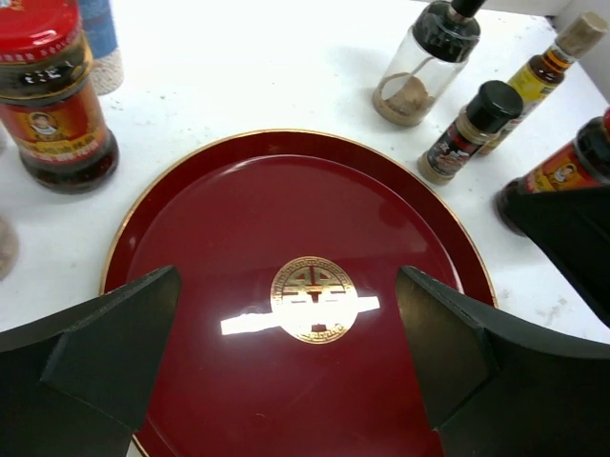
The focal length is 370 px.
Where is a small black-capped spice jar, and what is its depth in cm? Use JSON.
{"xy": [497, 105], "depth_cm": 29.7}
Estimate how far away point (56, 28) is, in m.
0.18
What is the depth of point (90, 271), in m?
0.26
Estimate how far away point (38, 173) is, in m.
0.26
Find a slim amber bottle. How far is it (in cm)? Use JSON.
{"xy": [540, 75], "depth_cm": 33.7}
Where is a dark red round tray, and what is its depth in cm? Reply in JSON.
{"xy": [287, 228], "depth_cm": 31.6}
